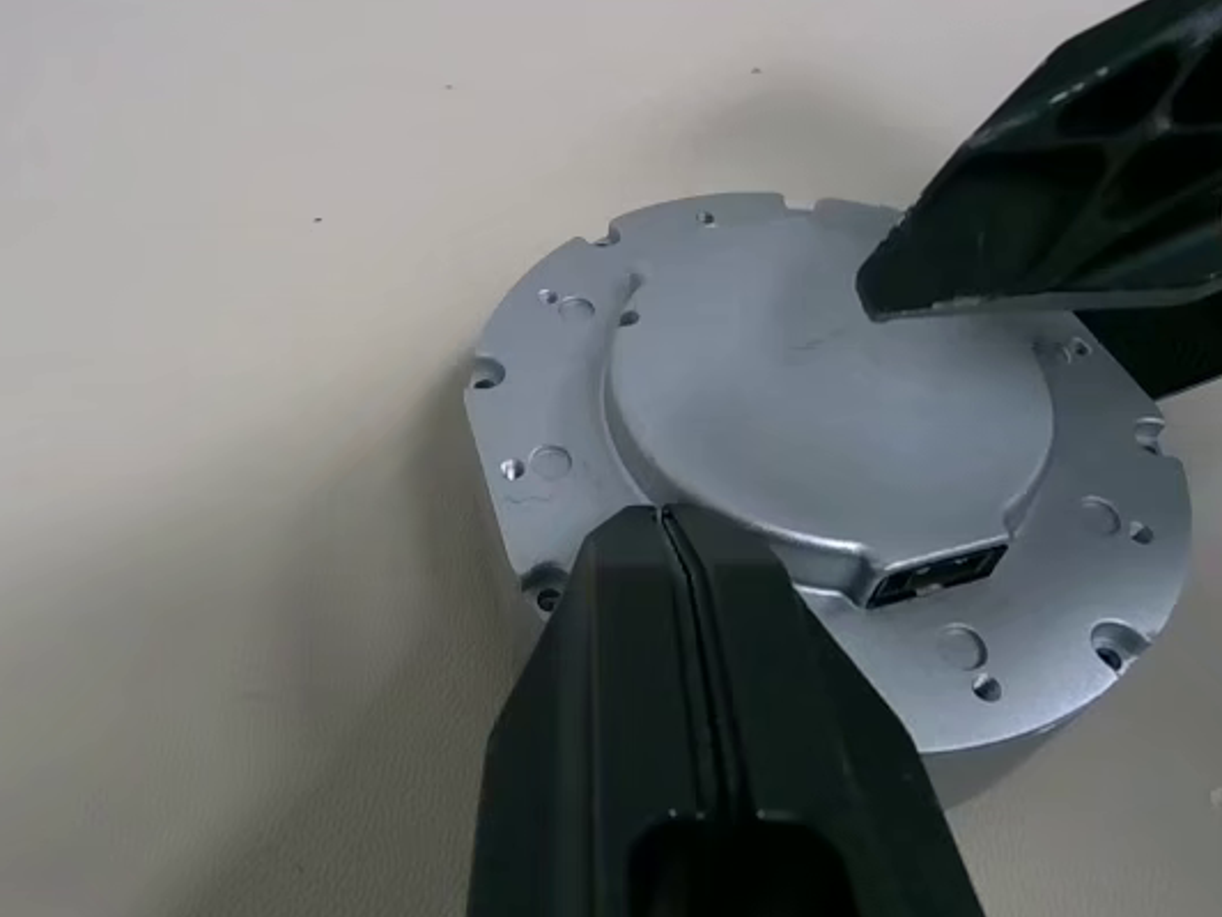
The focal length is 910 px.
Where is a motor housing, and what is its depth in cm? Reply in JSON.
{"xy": [837, 481], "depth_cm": 10.4}
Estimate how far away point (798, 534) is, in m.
0.100
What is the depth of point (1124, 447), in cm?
11.3
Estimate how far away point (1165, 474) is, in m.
0.111
